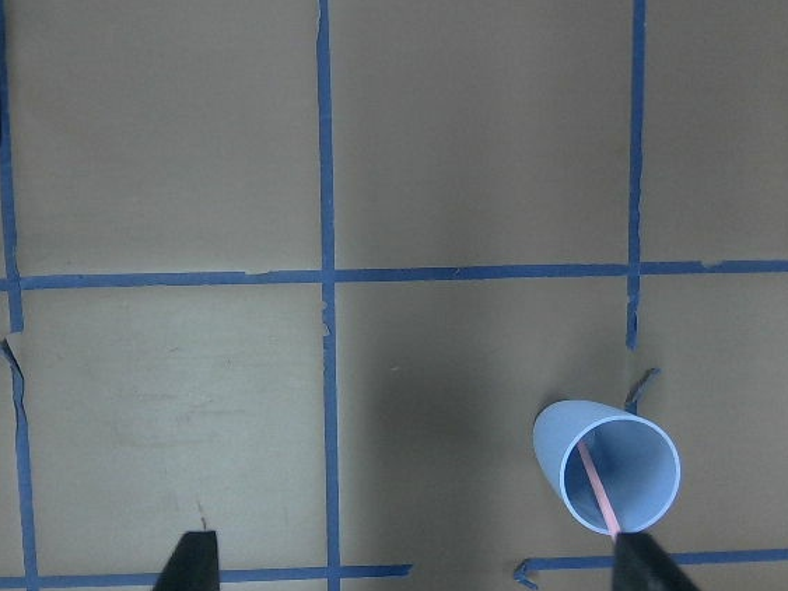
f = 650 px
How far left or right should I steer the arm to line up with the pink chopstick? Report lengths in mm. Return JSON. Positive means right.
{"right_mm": 151}

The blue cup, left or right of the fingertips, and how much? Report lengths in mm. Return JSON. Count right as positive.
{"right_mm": 186}

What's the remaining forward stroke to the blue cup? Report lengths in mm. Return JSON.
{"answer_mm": 302}

